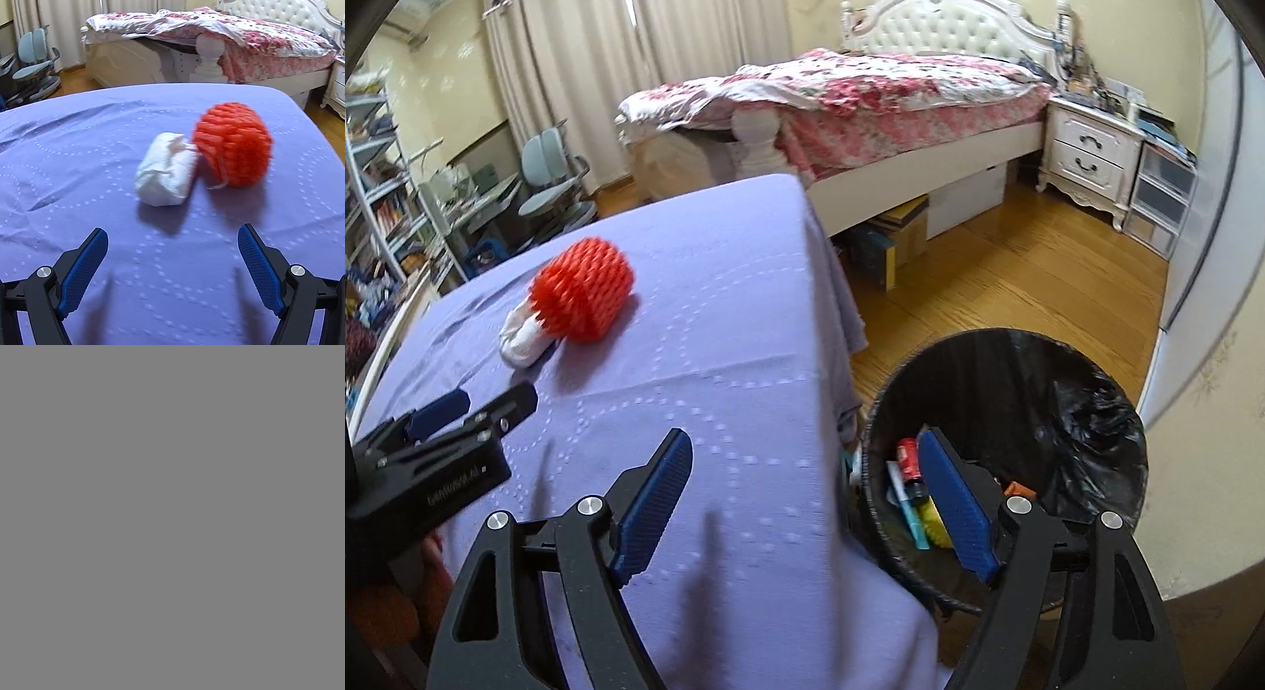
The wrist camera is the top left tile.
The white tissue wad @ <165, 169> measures 0.041 m across.
